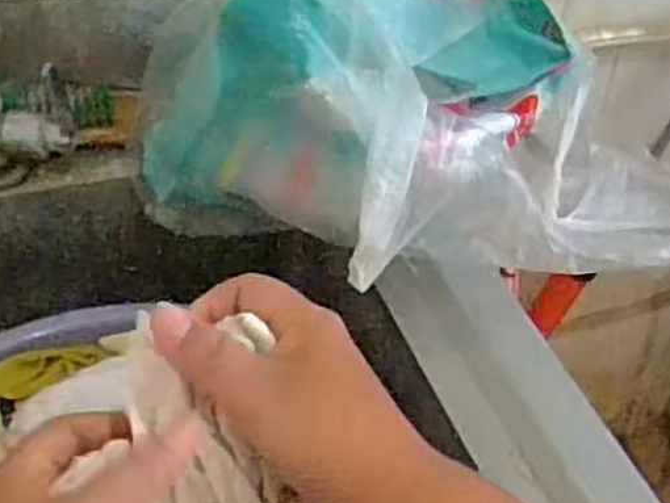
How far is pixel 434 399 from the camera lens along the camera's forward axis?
1.649 feet

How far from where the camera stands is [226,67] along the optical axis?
0.485 m

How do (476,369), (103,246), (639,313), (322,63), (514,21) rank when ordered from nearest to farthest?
(322,63) → (476,369) → (514,21) → (103,246) → (639,313)

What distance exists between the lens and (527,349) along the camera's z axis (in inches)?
19.68

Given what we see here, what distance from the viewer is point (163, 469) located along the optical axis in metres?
0.347

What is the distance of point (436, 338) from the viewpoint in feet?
1.698

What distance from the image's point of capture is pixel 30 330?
592 millimetres

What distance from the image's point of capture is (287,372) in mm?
370

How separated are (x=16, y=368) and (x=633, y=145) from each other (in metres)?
0.611

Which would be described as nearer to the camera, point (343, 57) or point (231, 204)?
point (343, 57)

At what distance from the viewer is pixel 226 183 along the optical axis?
56.0 cm

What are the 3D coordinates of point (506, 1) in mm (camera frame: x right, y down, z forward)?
(108, -158, 570)

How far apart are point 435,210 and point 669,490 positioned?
0.951 m

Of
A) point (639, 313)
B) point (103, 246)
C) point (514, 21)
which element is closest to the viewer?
point (514, 21)

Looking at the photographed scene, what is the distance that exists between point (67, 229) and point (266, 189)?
157 mm

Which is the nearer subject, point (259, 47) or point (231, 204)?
point (259, 47)

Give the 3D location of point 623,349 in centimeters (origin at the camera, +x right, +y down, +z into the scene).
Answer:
(37.8, 12.9, 119.2)

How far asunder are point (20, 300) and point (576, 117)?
0.397m

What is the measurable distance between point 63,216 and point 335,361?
1.021 feet

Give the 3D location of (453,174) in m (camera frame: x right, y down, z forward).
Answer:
(0.067, -0.043, 0.509)

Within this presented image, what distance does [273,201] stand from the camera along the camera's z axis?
55.9cm

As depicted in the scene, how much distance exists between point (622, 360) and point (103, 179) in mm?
818

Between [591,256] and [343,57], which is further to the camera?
[591,256]
